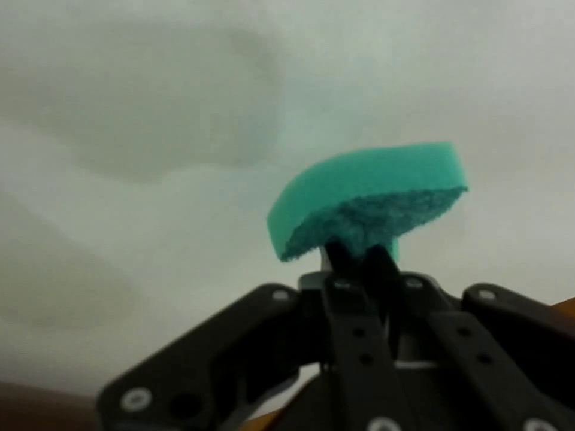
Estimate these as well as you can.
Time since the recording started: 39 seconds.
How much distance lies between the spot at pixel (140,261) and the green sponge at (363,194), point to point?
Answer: Roughly 157 millimetres
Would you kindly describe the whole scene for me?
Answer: A black mechanical gripper reaches in from the bottom of the view, pinching a curved teal sponge-like piece. Behind it is a pale, whitish surface with soft, darker patches on the left. Brownish and orange areas show at the lower edges.
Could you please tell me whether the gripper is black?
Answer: Yes, the gripper is black.
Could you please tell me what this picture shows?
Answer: A black robotic gripper is holding a teal-green sponge with a darker, rough underside over a pale surface.
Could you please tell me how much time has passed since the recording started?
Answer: 39 seconds
